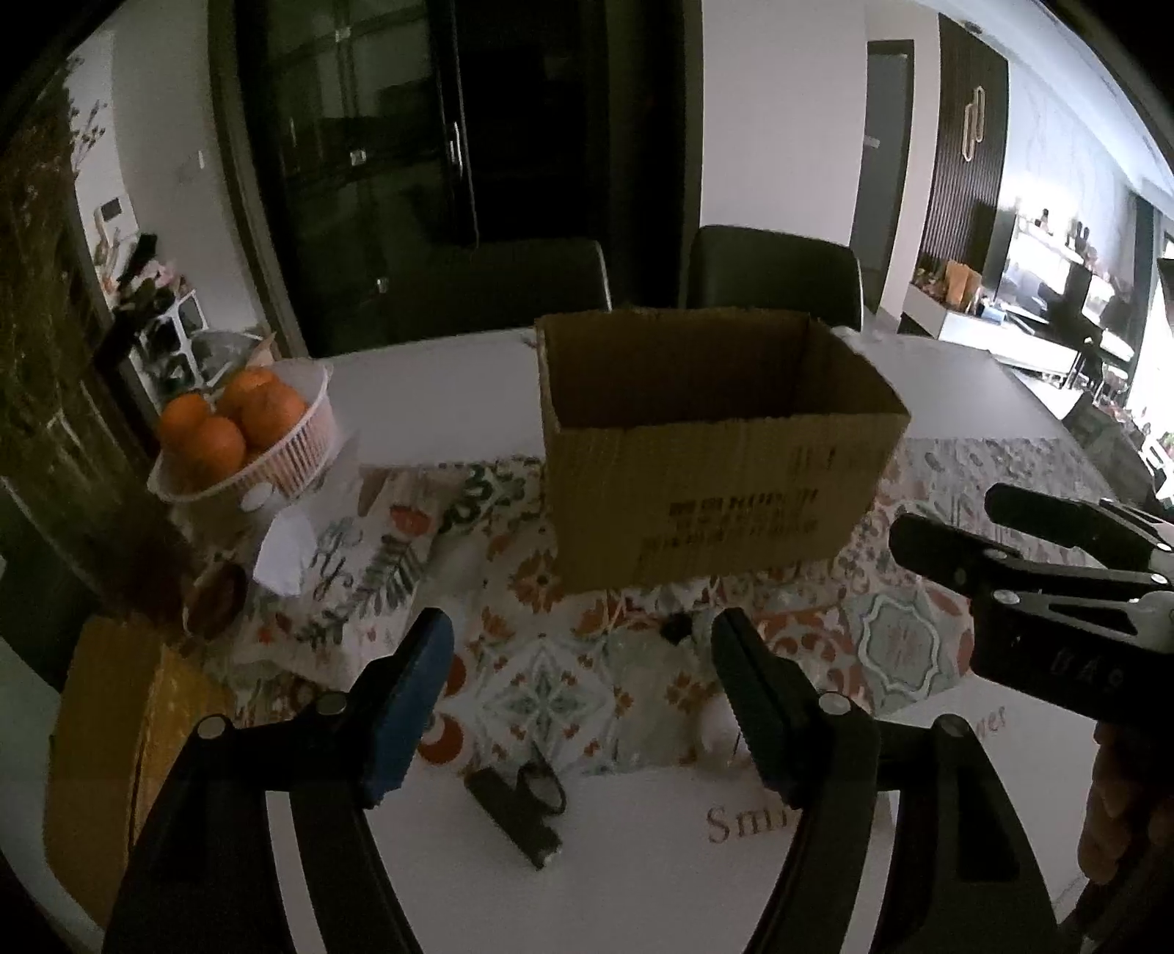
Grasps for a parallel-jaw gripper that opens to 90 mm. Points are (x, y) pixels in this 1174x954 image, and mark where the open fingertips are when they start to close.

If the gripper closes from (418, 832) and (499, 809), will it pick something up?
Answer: No

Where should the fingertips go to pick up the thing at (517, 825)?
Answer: [[481, 831], [566, 802]]

